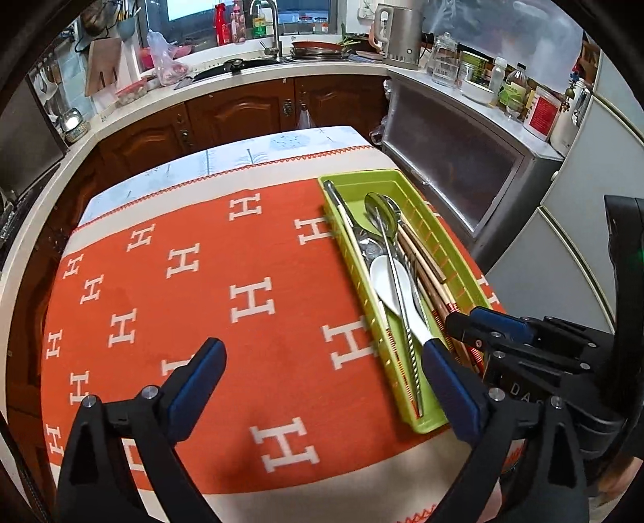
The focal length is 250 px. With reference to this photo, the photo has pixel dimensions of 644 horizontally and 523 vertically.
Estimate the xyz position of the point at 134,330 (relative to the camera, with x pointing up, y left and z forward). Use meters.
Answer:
(-0.067, 0.219, 0.226)

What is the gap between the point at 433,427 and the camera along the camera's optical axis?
143 millimetres

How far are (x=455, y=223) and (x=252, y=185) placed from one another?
0.630 m

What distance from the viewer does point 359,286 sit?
9.62 inches

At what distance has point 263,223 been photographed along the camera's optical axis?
1.040ft

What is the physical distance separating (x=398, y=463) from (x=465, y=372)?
0.505ft

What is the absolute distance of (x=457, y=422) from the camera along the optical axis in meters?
0.067

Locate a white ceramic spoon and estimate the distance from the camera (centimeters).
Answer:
(388, 285), 24.3 centimeters

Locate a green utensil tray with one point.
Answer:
(407, 179)

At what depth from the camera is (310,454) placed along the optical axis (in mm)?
170

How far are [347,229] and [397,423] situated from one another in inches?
8.06

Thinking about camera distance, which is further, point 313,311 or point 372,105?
point 372,105

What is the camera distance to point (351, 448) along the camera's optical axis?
6.83 inches

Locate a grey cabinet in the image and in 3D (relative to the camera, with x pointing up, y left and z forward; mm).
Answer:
(462, 177), at (283, -420, 606)

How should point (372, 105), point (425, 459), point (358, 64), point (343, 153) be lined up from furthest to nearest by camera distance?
point (372, 105) → point (358, 64) → point (343, 153) → point (425, 459)

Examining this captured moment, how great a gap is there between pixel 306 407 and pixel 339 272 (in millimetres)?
148

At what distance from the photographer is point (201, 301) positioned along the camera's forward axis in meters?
0.252

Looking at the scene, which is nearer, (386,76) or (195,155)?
(195,155)

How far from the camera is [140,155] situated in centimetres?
62.7

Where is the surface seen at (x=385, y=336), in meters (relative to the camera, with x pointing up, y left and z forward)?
(-0.049, -0.051, 0.185)
